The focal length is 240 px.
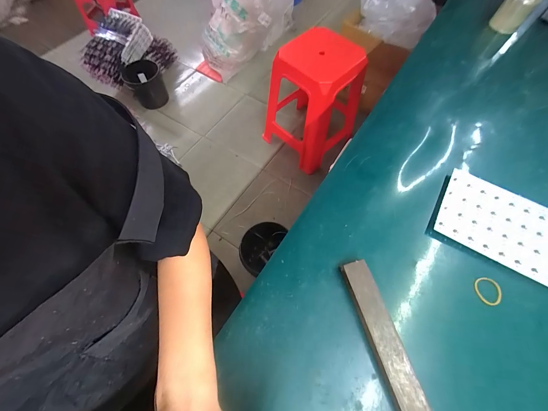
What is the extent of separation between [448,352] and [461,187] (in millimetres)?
241

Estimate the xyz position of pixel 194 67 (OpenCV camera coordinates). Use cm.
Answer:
(-52.2, -90.2, 158.6)

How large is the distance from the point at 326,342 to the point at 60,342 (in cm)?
26.5

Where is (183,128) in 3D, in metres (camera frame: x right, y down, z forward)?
(-0.498, -0.421, 1.337)

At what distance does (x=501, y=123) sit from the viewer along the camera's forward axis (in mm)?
457

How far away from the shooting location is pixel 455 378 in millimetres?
286

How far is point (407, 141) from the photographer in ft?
1.395

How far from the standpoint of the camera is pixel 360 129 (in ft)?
1.432

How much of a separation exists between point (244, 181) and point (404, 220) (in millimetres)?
950

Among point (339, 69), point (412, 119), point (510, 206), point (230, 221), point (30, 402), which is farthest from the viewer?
point (230, 221)

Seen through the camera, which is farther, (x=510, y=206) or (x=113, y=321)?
(x=510, y=206)

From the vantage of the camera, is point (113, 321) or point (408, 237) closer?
point (113, 321)

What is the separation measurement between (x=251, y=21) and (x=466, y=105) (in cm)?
124.7

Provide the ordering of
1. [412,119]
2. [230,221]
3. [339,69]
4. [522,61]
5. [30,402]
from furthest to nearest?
[230,221] > [339,69] > [522,61] > [412,119] > [30,402]

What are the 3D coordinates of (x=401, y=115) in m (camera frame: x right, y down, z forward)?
(0.232, -0.164, 0.443)

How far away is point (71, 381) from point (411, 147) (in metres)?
0.553

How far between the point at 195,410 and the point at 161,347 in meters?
0.070

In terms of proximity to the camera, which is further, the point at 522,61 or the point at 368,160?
the point at 522,61

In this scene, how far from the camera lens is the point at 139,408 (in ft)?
1.289

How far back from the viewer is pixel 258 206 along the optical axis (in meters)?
1.142

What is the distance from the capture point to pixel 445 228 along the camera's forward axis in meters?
0.356

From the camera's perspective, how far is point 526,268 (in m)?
0.331

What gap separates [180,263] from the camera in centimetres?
29.5
